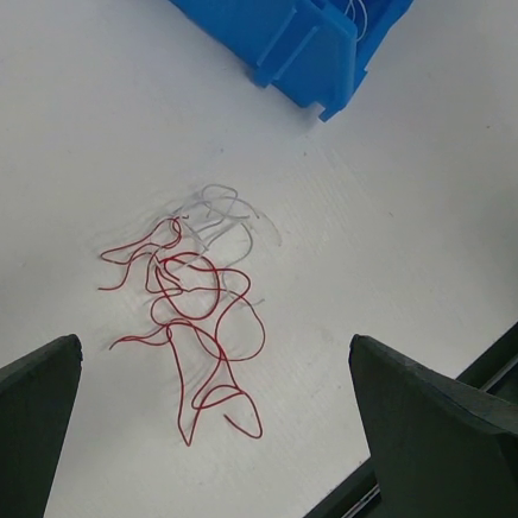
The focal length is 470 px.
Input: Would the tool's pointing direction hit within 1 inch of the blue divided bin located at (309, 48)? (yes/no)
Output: no
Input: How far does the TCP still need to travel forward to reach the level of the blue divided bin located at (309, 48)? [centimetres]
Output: Ignoring sideways offset, the blue divided bin located at (309, 48) is ahead of the fingertips along the approach axis by 27.2 centimetres.
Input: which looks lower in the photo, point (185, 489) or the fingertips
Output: In the photo, point (185, 489) appears lower than the fingertips.
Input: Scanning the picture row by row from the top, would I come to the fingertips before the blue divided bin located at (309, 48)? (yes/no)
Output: No.
